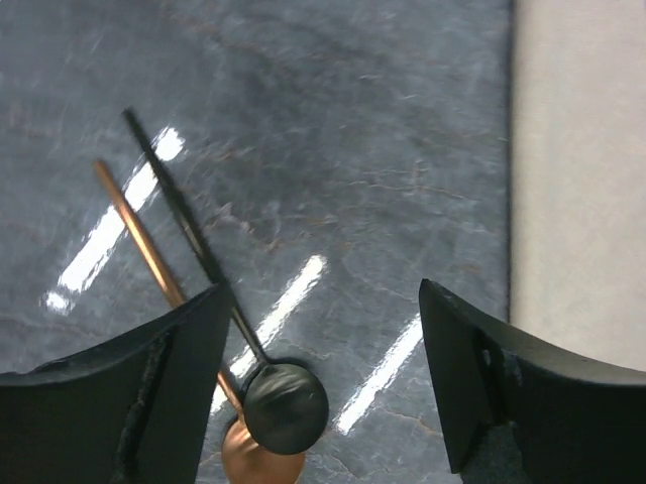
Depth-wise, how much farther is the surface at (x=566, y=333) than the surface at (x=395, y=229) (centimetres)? 5.9 centimetres
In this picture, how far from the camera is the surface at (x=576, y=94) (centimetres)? 24.5 centimetres
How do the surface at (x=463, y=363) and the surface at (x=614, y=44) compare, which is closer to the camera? The surface at (x=463, y=363)
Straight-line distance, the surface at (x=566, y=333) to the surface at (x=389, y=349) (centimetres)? 14.6 centimetres
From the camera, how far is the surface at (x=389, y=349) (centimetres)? 26.0 centimetres
